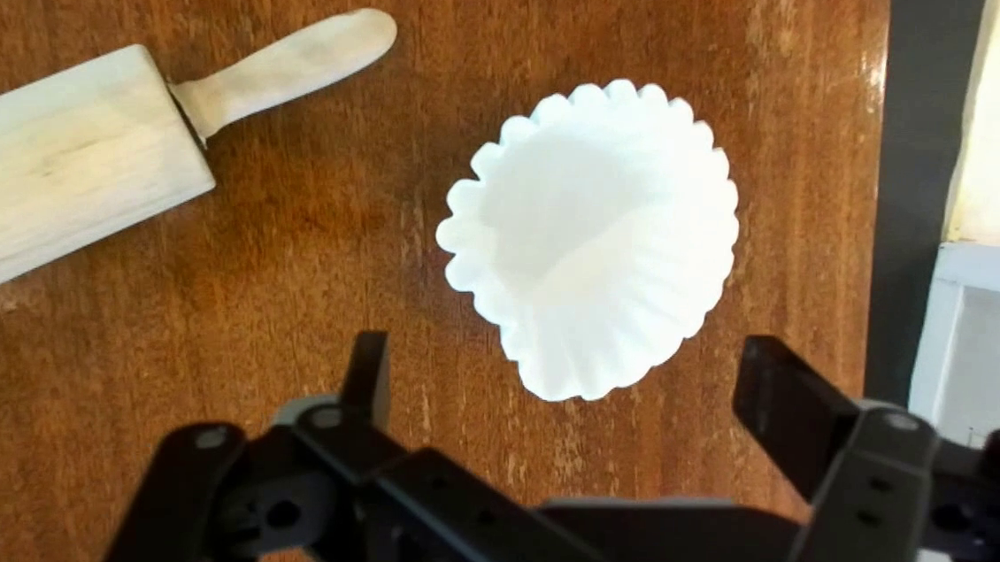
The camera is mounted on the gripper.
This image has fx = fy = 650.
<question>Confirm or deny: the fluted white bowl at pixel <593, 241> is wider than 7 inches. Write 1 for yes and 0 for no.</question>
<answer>0</answer>
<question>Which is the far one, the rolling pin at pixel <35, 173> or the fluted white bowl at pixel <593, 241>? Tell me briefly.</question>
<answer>The fluted white bowl is further away.</answer>
